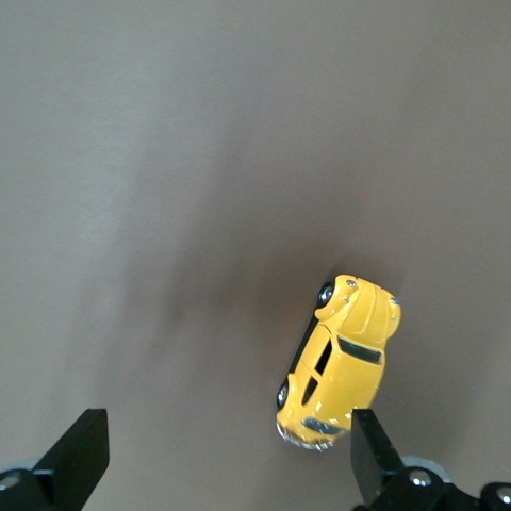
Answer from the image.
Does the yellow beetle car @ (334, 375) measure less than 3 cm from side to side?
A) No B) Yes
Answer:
A) No
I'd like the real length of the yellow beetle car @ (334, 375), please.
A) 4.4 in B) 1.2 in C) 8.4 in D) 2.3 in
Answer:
A) 4.4 in
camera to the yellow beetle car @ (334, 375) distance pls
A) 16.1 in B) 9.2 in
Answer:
B) 9.2 in
